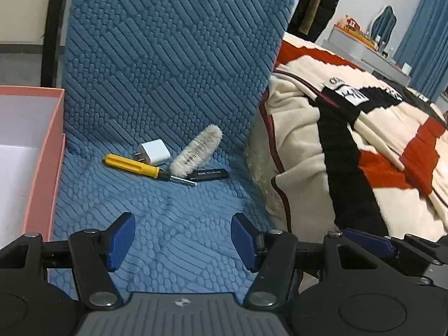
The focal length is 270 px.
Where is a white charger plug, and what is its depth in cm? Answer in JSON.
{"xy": [154, 153], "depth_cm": 46.0}
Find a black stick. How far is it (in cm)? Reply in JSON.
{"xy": [209, 175], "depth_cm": 48.5}
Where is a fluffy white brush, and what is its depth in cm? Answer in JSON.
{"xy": [195, 149], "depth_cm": 47.3}
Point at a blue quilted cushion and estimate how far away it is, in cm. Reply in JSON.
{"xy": [169, 73], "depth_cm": 42.2}
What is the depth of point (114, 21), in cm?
34.9
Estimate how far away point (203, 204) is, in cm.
43.5
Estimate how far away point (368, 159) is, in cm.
35.5
